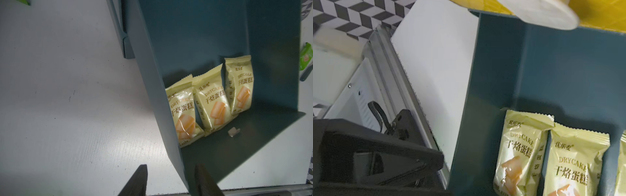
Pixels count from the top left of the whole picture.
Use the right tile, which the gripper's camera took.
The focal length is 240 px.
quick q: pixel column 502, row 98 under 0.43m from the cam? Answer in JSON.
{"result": true}
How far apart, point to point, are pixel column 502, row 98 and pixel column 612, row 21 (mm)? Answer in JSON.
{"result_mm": 152}
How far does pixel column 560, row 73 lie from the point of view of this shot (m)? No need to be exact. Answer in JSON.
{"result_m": 0.21}
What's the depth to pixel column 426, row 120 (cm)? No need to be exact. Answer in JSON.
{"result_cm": 44}
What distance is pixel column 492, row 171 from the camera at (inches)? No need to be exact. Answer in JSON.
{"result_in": 10}
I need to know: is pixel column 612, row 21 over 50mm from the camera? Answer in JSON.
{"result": true}
